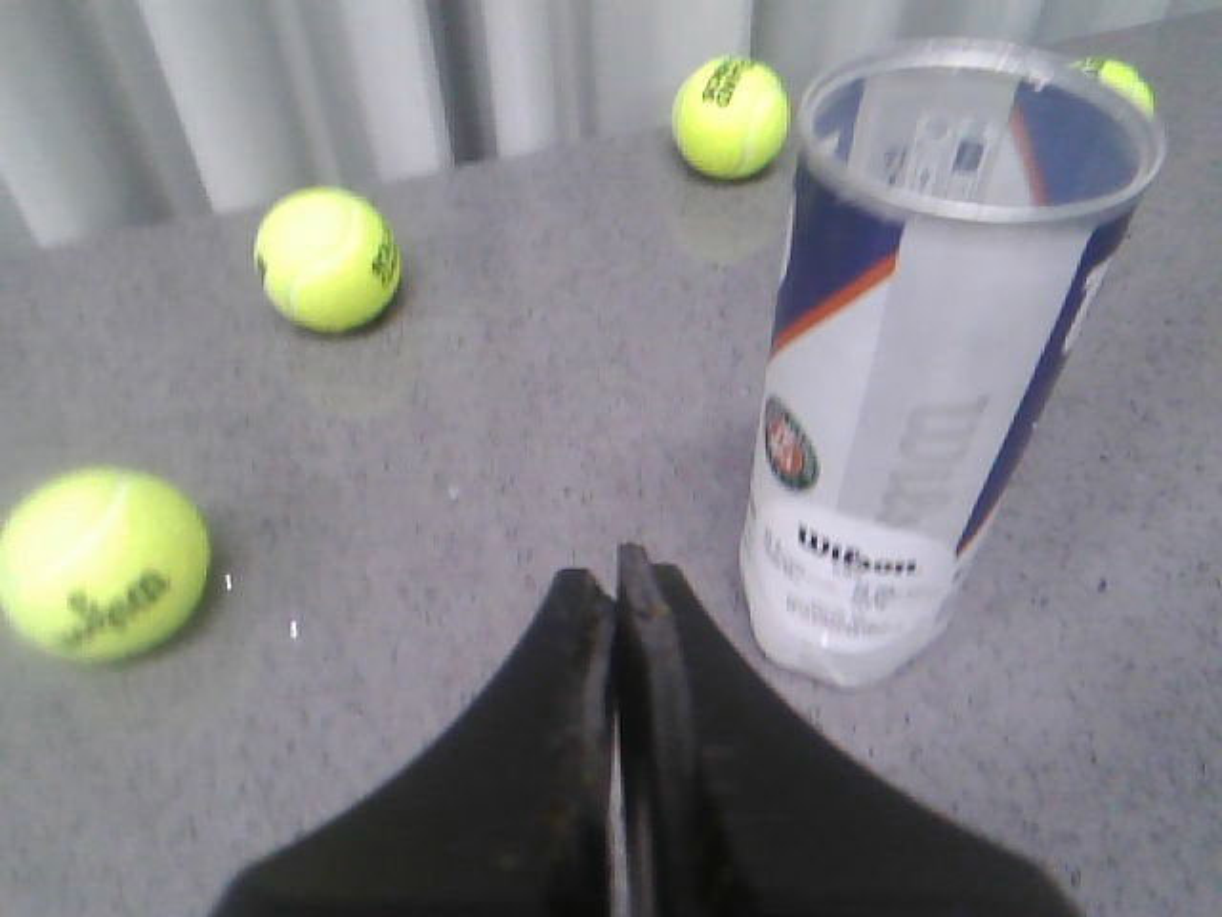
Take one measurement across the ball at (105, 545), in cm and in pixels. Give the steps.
Physical size ≈ 6.6 cm
Edges: (105, 469), (105, 660)
Size in pixels = 660 − 469 = 191 px
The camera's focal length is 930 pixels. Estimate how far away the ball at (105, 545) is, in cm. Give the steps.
Distance from the camera = focal length × physical size / size in pixels = 930 × 6.6 / 191 = 32.1 cm
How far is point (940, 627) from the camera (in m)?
0.32
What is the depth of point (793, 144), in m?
0.58
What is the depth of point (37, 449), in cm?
42.1
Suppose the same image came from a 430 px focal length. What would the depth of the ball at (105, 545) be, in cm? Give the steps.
Distance from the camera = focal length × physical size / size in pixels = 430 × 6.6 / 191 = 14.9 cm
